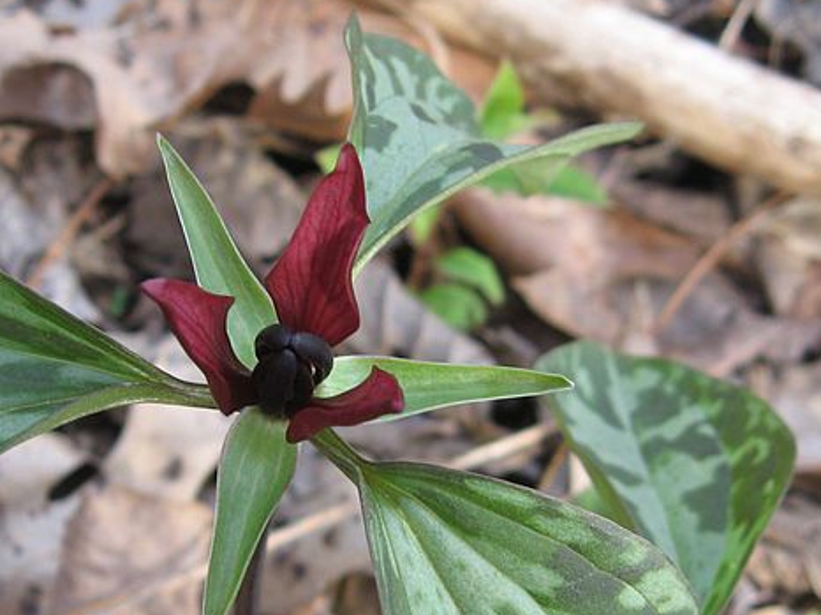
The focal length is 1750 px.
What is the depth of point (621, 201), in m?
0.434
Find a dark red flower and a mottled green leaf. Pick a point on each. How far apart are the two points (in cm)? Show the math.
Dark red flower: at (296, 321), depth ≈ 23.6 cm
Mottled green leaf: at (677, 459), depth ≈ 30.0 cm
Offset across the image ≈ 7.0 cm
Depth offset = 30.0 − 23.6 = 6.4 cm
Distance = √(offset across the image² + depth offset²) = √(7.0² + 6.4²) = 9.5 cm
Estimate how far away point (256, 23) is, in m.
0.418
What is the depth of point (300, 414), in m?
0.231
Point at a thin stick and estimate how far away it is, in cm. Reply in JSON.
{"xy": [133, 600], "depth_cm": 33.3}
